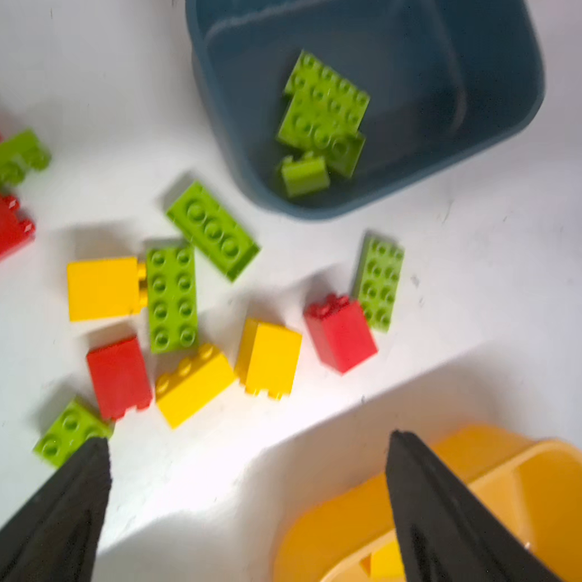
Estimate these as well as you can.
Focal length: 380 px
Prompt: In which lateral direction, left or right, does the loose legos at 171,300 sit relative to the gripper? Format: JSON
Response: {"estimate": "left"}

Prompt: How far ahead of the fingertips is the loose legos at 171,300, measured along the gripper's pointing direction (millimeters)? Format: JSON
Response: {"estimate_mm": 146}

